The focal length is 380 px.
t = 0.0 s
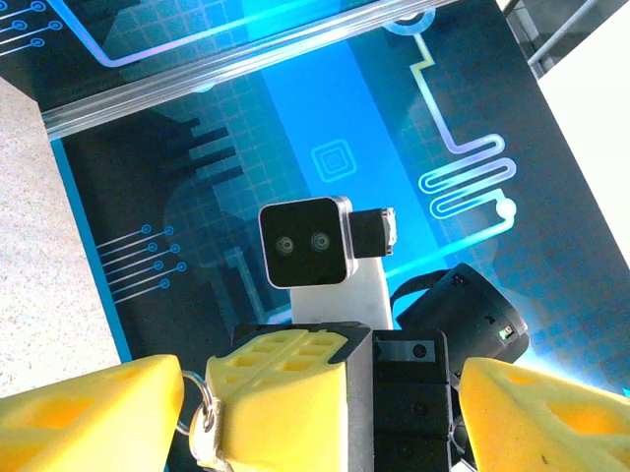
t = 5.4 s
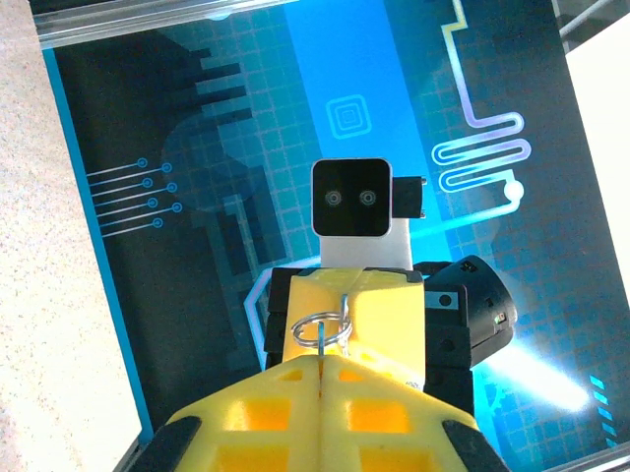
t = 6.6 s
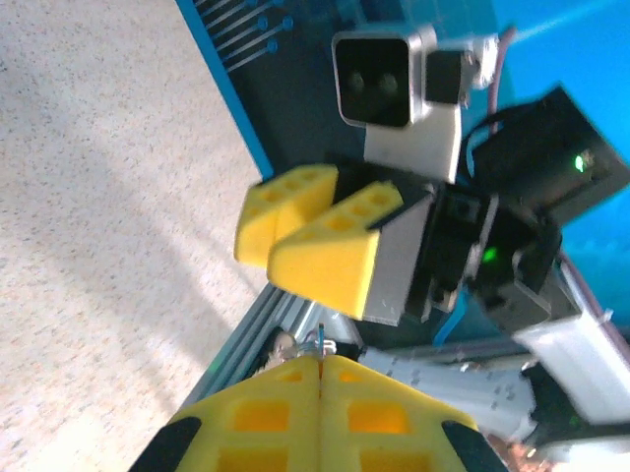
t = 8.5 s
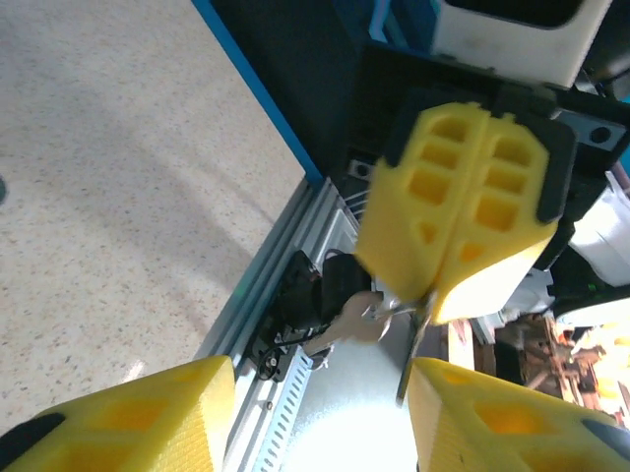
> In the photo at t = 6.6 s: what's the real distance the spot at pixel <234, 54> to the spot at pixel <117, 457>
Roughly 59 cm
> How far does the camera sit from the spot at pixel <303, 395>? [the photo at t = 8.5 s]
Roughly 52 cm
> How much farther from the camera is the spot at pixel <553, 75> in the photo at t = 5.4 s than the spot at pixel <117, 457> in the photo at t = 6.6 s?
42 cm
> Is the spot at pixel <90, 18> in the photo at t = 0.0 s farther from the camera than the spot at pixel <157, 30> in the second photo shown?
No
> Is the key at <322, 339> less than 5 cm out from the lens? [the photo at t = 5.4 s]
No
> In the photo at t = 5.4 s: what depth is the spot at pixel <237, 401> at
Roughly 7 cm
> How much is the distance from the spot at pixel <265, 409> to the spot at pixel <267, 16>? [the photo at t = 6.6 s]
Roughly 66 cm
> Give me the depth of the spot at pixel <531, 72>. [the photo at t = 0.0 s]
Roughly 80 cm
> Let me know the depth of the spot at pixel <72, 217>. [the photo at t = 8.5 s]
Roughly 34 cm
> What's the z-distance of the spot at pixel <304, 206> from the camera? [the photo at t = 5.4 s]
Roughly 70 cm
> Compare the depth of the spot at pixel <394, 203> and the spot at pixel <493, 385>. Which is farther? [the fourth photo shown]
The spot at pixel <394, 203>
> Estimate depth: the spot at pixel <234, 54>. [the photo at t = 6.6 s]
Roughly 64 cm
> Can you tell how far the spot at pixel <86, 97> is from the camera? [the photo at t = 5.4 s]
Roughly 67 cm
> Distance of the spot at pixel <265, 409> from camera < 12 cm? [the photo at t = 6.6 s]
Yes
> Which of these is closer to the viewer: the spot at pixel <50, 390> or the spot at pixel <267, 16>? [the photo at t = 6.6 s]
The spot at pixel <50, 390>
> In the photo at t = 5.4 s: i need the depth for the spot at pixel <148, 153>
Roughly 68 cm
